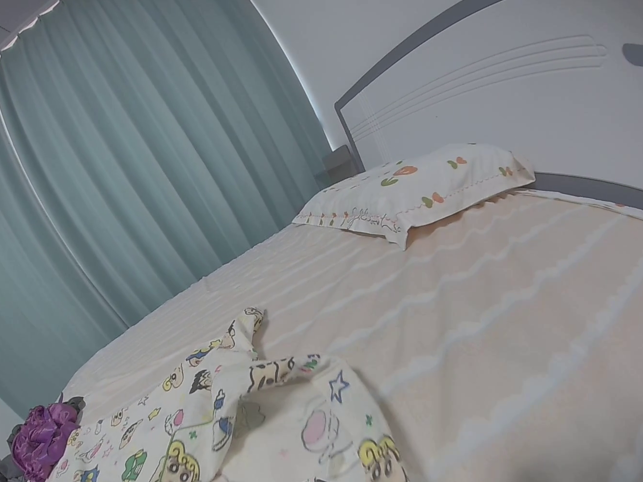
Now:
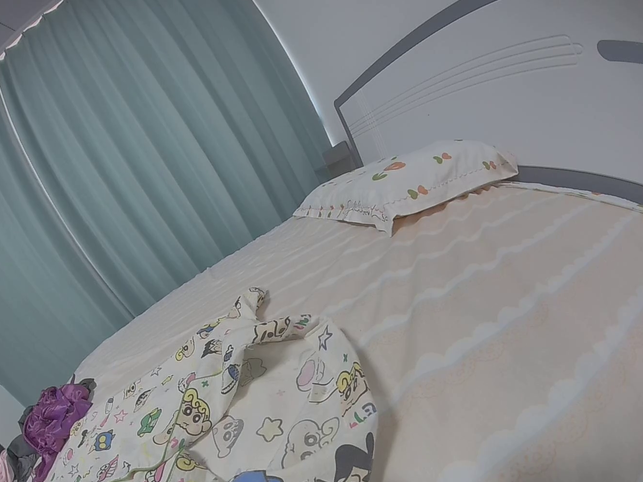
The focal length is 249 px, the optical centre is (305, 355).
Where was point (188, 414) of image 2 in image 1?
[174, 472]
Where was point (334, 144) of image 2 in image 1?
[334, 148]
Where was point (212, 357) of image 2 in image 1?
[201, 395]
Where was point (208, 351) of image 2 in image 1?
[198, 385]
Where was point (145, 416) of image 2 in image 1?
[130, 457]
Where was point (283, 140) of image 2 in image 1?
[282, 145]
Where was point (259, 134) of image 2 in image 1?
[257, 138]
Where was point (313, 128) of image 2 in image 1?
[313, 132]
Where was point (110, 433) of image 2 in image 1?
[95, 469]
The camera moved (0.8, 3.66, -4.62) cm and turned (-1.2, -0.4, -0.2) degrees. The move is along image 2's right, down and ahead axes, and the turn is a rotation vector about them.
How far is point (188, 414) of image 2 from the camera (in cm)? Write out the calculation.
In image 1: (174, 472)
Lens distortion: too large to triangulate
Depth by eye ≈ 23.8 cm
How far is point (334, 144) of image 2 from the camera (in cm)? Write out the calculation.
In image 1: (334, 148)
Lens distortion: too large to triangulate
Depth by eye ≈ 120.8 cm
